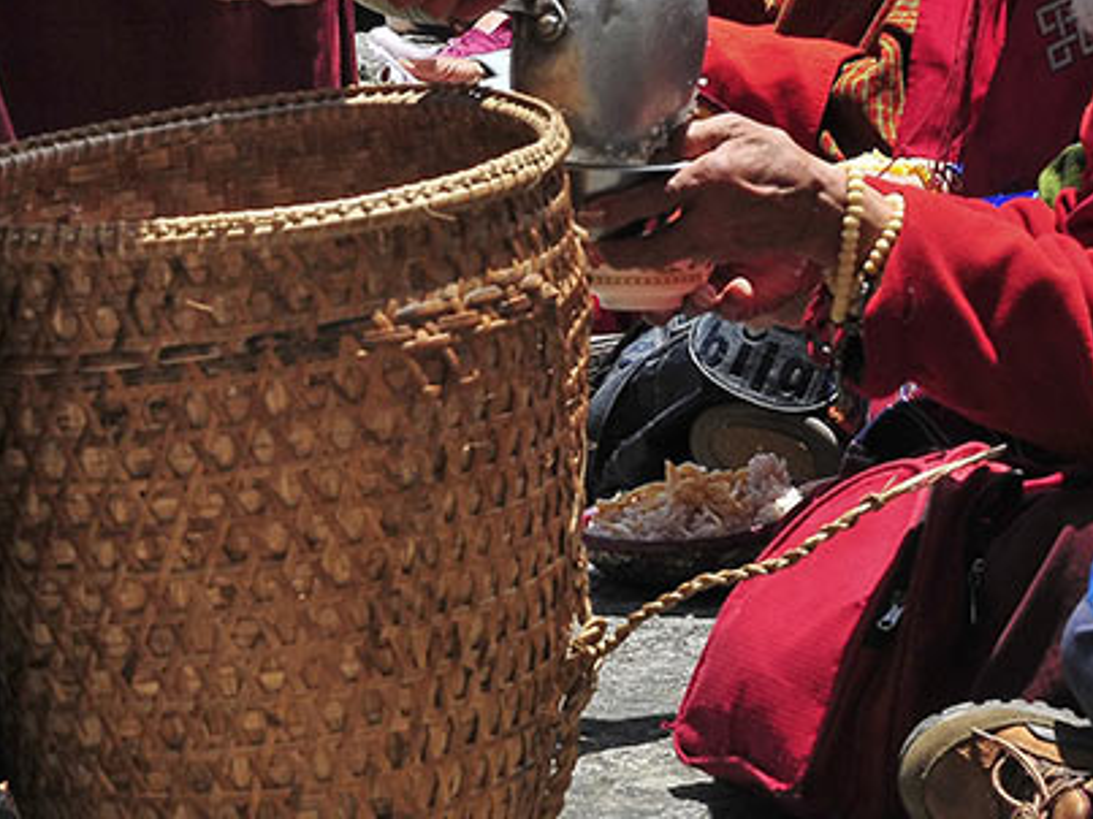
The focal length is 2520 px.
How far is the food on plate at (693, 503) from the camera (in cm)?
382.6
